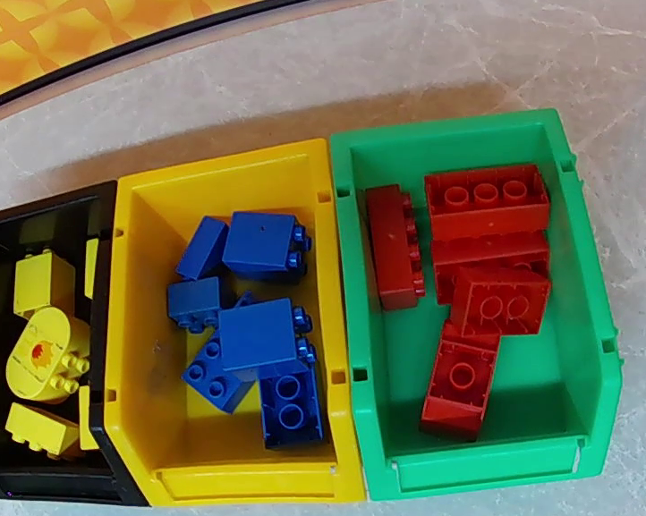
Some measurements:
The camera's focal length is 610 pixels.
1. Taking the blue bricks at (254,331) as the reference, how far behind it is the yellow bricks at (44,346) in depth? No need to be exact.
2 in more distance.
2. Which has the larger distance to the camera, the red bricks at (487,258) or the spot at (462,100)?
That's the spot at (462,100).
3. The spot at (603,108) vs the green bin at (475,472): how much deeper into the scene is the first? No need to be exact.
4 in more distance.
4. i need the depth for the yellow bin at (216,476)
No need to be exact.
Close to 11 in.
